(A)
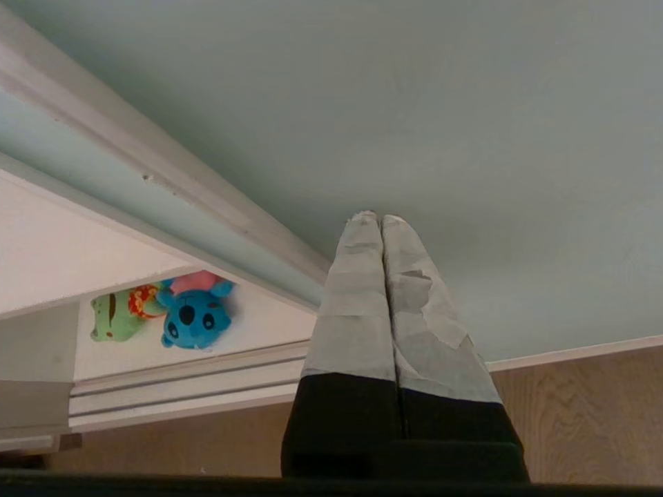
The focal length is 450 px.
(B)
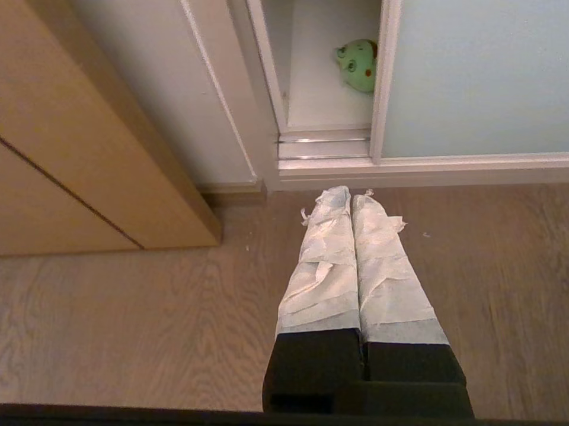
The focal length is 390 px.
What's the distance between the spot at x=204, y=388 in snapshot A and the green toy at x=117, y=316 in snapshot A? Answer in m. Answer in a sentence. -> A straight line from the spot at x=204, y=388 in snapshot A to the green toy at x=117, y=316 in snapshot A would be 0.235m long.
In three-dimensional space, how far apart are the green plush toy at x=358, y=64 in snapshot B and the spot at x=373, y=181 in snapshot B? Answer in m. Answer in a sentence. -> The real-world distance between the green plush toy at x=358, y=64 in snapshot B and the spot at x=373, y=181 in snapshot B is approximately 0.241m.
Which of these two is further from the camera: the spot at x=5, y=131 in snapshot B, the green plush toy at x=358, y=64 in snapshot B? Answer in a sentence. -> Looking at the spot at x=5, y=131 in snapshot B and the green plush toy at x=358, y=64 in snapshot B, the one further back is the green plush toy at x=358, y=64 in snapshot B.
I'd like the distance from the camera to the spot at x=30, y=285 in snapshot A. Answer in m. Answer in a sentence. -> From where the picture was taken, the spot at x=30, y=285 in snapshot A is about 0.467m away.
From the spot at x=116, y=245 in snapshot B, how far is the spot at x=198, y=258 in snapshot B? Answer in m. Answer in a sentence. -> The vector from the spot at x=116, y=245 in snapshot B to the spot at x=198, y=258 in snapshot B has a length of 0.164m.
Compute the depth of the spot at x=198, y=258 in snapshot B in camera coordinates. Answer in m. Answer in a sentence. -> Measured from the camera, the spot at x=198, y=258 in snapshot B is 0.814m away.
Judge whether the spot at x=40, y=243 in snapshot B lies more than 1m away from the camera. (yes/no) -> No
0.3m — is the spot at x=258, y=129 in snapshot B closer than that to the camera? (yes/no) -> No
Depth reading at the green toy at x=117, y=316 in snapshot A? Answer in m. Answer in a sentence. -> The distance from the camera to the green toy at x=117, y=316 in snapshot A comes out to 0.918m.
